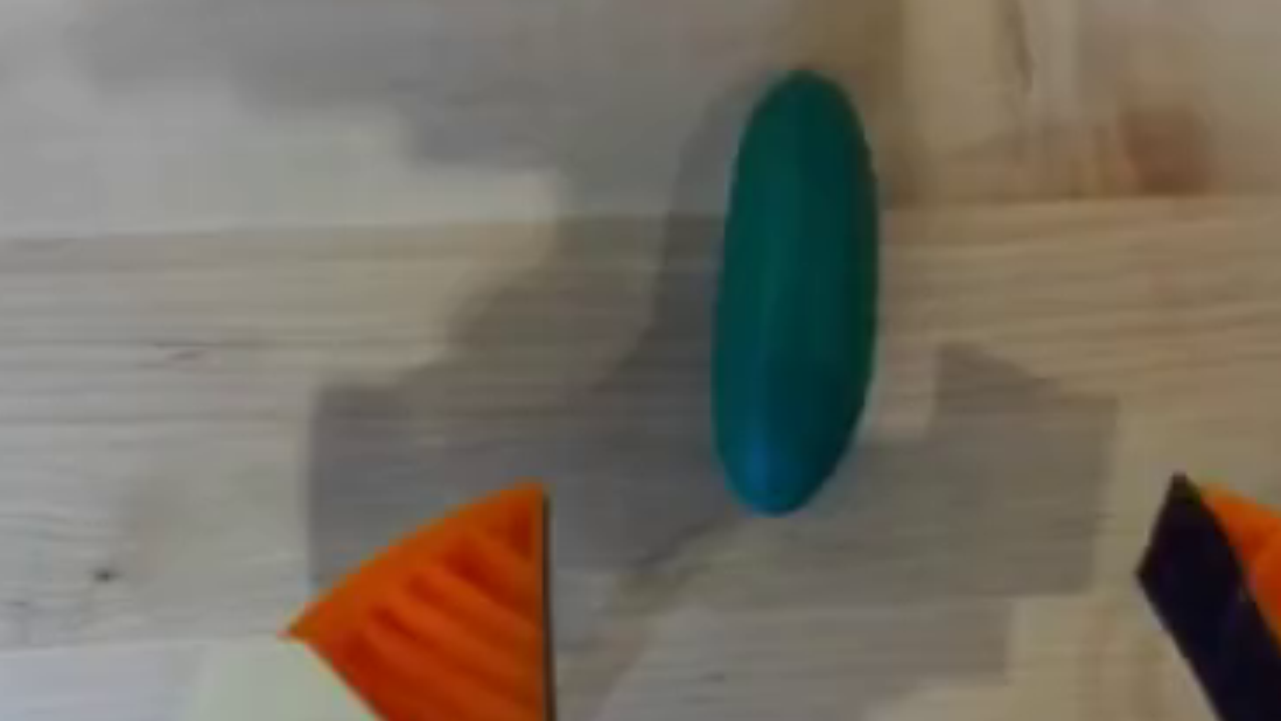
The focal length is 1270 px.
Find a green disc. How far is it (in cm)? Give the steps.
Location: (792, 323)
Edge pixels: (785, 513), (807, 73)
Size in the image = sqrt((807 - 785)^2 + (513 - 73)^2) = 441 px
Real size ≈ 7.7 cm
Distance from the camera = focal length * real size / size in the image = 1270 * 7.7 / 441 = 22.2 cm
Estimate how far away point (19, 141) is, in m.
0.235
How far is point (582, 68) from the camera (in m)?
0.241
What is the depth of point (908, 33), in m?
0.248
